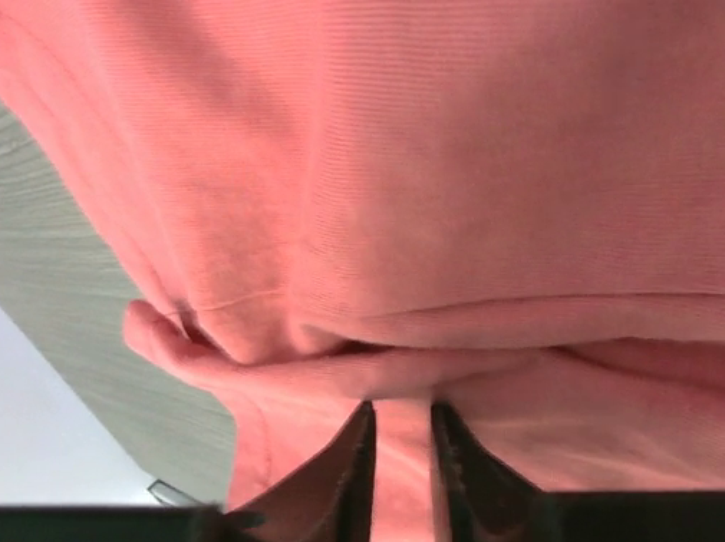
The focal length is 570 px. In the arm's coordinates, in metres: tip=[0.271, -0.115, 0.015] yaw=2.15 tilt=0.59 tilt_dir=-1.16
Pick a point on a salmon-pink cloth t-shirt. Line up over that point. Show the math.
Salmon-pink cloth t-shirt: at (582, 221)
Going straight down, the gripper lands at: (406, 416)
Gap right in the picture ≈ 0.032 m
Gap up in the picture ≈ 0.070 m
Picture right, in the arm's axes = (cos(yaw), sin(yaw)) = (cos(2.15), sin(2.15)) = (-0.547, 0.837)
Picture up, in the arm's axes = (-sin(yaw), cos(yaw)) = (-0.837, -0.547)
Move = gap right × picture right + gap up × picture up = 0.032 × (-0.547, 0.837) + 0.070 × (-0.837, -0.547) = (-0.076, -0.012) m
New position = tip + move = (0.271, -0.115) + (-0.076, -0.012) = (0.195, -0.127) m
Distance to move = √((-0.076)² + (-0.012)²) = 0.077 m
Lined up already (within 0.02 m)? 0.077 ≥ 0.02, so no
